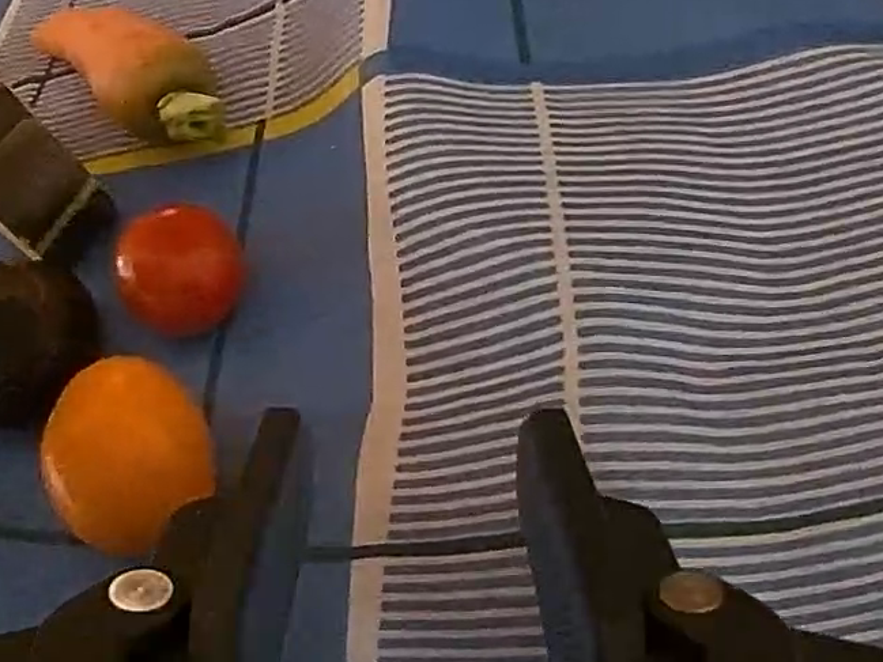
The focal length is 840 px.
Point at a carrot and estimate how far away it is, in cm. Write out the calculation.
Location: (155, 86)
Opposite edges: (102, 109), (175, 30)
Size in the image = sqrt((175 - 102)^2 + (109 - 30)^2) = 108 px
True size ≈ 2.8 cm
Depth = focal length * true size / size in the image = 840 * 2.8 / 108 = 21.8 cm
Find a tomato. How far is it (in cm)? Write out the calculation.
Location: (177, 257)
Opposite edges: (158, 208), (200, 332)
Size in the image = sqrt((200 - 158)^2 + (332 - 208)^2) = 131 px
True size ≈ 2.8 cm
Depth = focal length * true size / size in the image = 840 * 2.8 / 131 = 18.0 cm
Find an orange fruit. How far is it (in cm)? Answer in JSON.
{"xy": [125, 453], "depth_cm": 13.7}
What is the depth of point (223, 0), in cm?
25.4
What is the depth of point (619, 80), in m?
0.186
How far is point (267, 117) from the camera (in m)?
0.216
